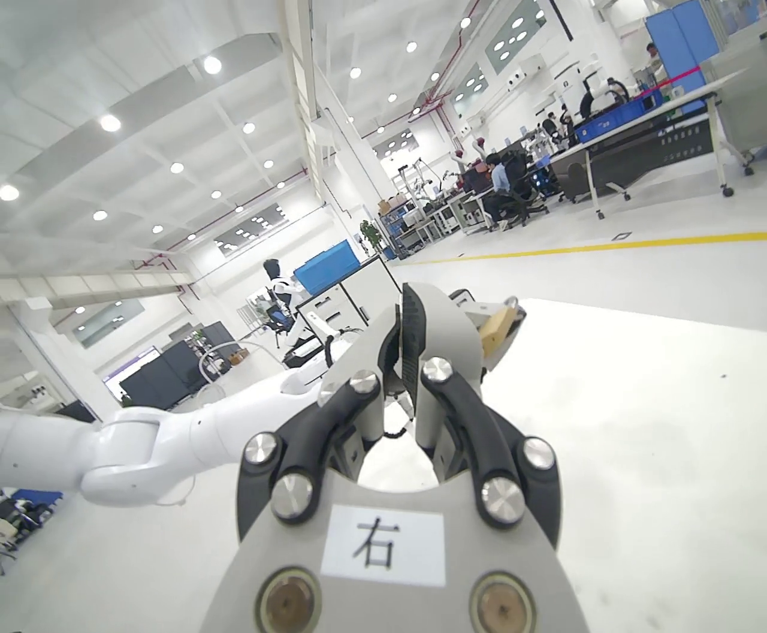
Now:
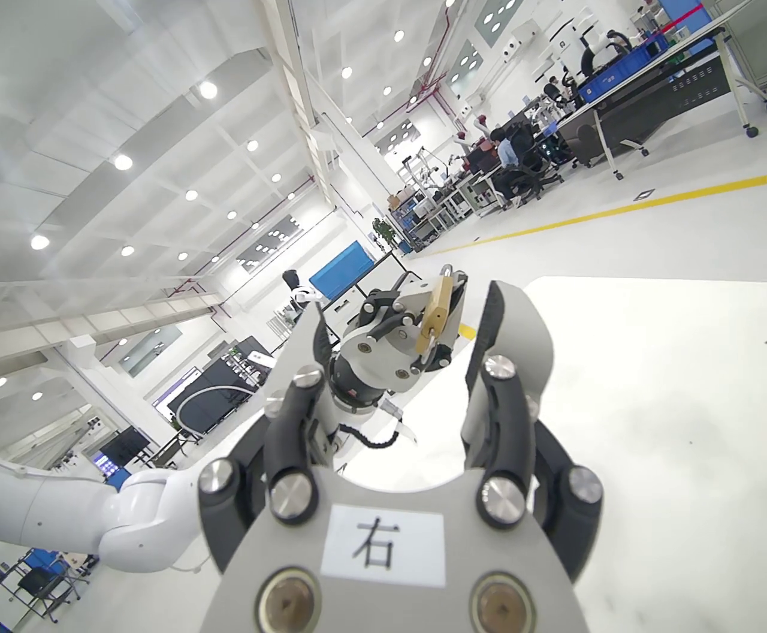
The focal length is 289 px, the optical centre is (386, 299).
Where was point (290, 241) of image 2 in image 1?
[273, 230]
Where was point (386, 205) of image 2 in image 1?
[376, 209]
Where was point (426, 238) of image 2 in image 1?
[411, 247]
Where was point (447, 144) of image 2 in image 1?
[443, 159]
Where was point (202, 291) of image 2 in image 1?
[172, 268]
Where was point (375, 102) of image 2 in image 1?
[379, 106]
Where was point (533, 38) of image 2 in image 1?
[538, 72]
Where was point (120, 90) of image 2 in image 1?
[121, 48]
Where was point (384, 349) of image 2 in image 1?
hidden
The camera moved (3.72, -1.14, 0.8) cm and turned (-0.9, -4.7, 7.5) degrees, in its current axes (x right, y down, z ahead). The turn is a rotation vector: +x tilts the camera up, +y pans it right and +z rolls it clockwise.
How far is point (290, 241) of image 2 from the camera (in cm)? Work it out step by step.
Match in image 1: (273, 230)
Lens distortion: small
Without the rotation = (273, 230) rotated by (0.9, 4.7, -7.5) degrees = (291, 241)
Shift in x = 291 - 290 = 1 px, too small to triangulate
Estimated depth ~ 691.9 cm
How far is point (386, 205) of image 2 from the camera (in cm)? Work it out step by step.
Match in image 1: (376, 209)
Lens distortion: small
Without the rotation = (376, 209) rotated by (0.9, 4.7, -7.5) degrees = (388, 205)
Shift in x = 388 - 386 = 2 px, too small to triangulate
Estimated depth ~ 619.9 cm
